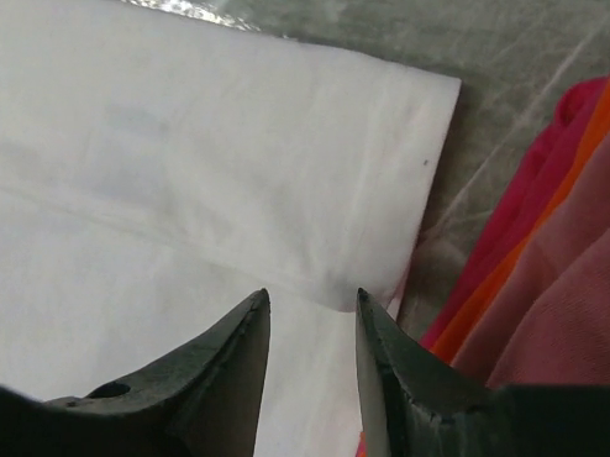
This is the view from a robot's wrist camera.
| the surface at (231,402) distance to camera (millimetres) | 99 |
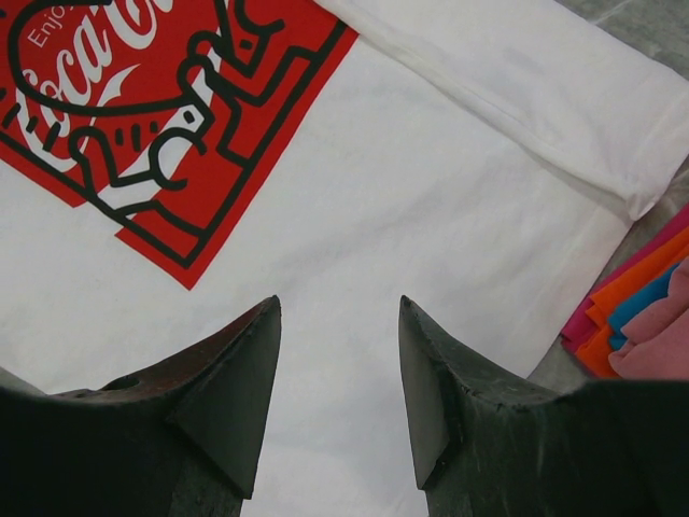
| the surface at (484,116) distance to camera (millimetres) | 275 |
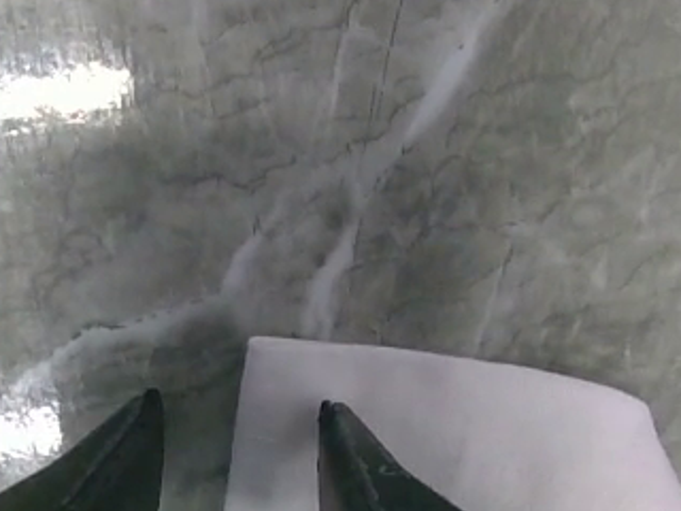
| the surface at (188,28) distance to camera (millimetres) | 134 |
